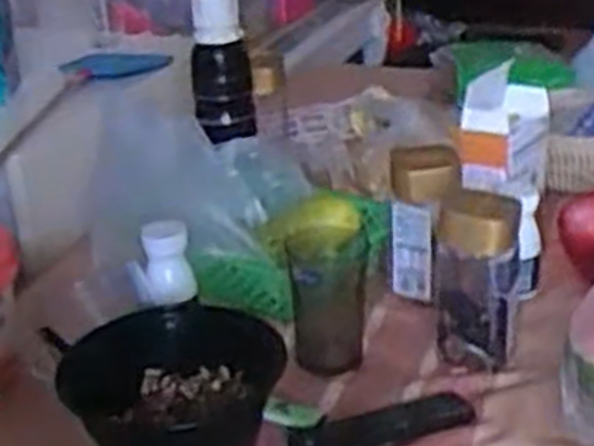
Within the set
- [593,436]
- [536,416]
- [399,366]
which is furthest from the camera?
[399,366]

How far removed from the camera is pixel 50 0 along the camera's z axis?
159.8cm

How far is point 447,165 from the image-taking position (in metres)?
0.946

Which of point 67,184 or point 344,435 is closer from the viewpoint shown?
point 344,435

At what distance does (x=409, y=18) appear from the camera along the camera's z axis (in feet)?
8.163

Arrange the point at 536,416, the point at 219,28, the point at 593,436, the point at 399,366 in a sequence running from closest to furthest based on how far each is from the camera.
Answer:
the point at 593,436, the point at 536,416, the point at 399,366, the point at 219,28

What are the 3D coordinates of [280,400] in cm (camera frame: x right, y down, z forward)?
(-1.3, 14.3, 84.6)

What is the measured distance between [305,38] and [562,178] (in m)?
0.874

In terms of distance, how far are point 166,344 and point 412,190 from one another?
26.6 centimetres

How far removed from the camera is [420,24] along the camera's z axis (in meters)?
2.486

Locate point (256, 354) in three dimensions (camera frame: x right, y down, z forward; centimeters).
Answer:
(-3.2, 10.7, 84.5)

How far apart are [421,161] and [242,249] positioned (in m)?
0.186

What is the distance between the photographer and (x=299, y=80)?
67.22 inches

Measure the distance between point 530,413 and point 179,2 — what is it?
923mm

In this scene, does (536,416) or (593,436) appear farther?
(536,416)

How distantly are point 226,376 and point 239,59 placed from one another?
0.428 m

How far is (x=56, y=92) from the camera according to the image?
130.2 centimetres

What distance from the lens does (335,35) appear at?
2.032 meters

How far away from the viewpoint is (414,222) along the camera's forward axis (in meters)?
0.951

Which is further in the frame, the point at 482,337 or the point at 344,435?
the point at 482,337

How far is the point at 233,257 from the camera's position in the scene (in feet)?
3.133

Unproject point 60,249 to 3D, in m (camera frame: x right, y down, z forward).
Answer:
(-0.264, 0.030, 1.177)

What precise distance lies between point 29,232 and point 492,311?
0.557 metres
